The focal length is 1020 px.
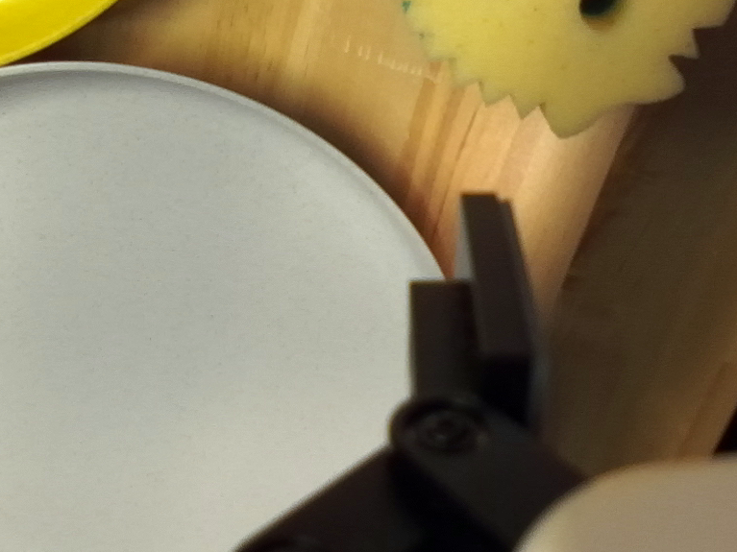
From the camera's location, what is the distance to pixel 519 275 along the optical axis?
123 millimetres

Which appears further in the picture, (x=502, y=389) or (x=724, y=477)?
(x=502, y=389)

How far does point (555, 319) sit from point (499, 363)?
0.906 ft

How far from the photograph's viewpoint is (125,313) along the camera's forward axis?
1.224 feet

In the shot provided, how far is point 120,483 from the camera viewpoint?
16.10 inches

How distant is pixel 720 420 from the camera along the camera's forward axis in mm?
401

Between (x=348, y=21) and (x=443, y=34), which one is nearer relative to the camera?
(x=443, y=34)

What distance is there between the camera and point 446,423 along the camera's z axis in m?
0.10

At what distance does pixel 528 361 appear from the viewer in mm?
109

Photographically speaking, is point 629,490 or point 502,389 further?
point 502,389

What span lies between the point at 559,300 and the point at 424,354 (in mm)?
261

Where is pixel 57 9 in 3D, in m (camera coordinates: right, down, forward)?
(-0.094, -0.081, 0.308)

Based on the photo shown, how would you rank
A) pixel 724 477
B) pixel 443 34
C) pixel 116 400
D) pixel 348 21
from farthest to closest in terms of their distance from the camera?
pixel 116 400
pixel 348 21
pixel 443 34
pixel 724 477

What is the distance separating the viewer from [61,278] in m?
0.37

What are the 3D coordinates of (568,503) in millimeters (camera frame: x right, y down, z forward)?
(16, 18, 79)

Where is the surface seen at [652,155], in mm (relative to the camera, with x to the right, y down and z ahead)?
(98, -42, 349)

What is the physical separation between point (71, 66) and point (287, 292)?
11.0 centimetres

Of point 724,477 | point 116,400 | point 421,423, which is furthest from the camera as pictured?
point 116,400

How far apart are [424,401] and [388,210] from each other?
0.23m

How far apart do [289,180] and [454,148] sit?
0.06 m

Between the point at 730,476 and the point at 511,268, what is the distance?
0.05 meters

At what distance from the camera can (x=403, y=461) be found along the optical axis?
101 mm

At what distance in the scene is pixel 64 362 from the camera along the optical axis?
0.38 m
